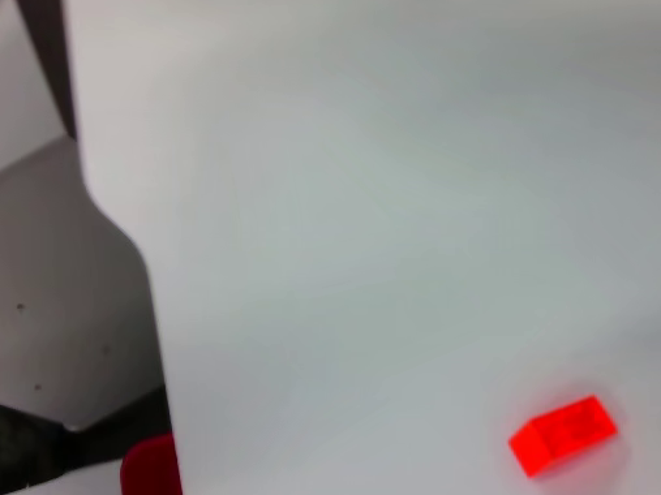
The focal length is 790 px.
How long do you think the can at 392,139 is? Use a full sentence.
I can't find the can in this picture.
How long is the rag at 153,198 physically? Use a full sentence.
This photo doesn't show any rag.
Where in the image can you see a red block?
562,434
